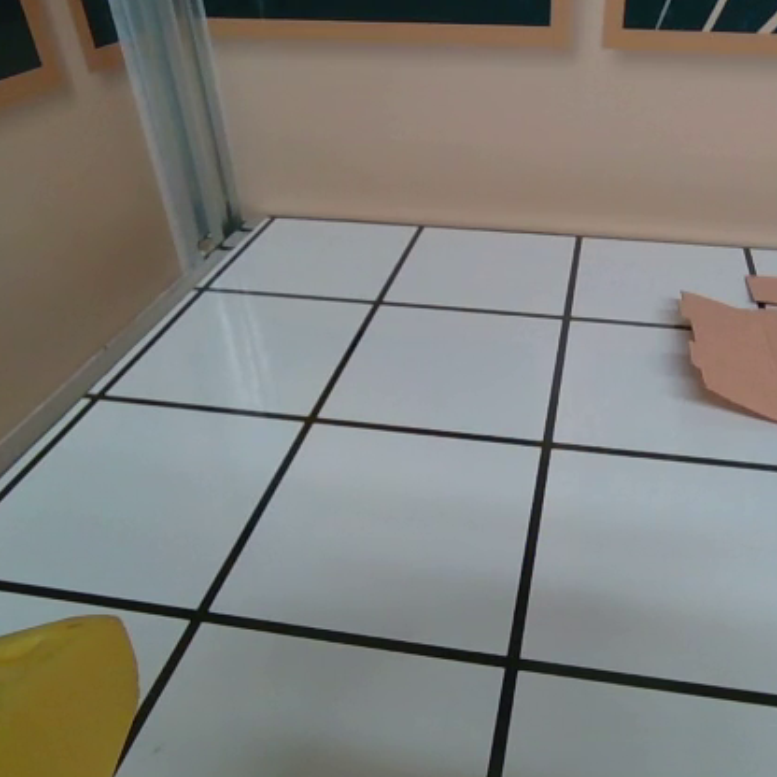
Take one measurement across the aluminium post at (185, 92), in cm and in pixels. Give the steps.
True span ≈ 5.2 cm
Edges: (136, 105), (216, 85)
Apparent span = √((216 - 136)² + (105 - 85)²) = 82 px
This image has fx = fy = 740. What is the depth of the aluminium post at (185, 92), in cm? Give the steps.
Depth = focal length · true span / apparent span = 740 · 5.2 / 82 = 46.9 cm
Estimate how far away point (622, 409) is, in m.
0.316
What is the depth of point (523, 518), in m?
0.265
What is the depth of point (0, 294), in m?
0.350
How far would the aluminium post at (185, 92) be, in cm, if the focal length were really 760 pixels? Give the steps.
Depth = focal length · true span / apparent span = 760 · 5.2 / 82 = 48.2 cm
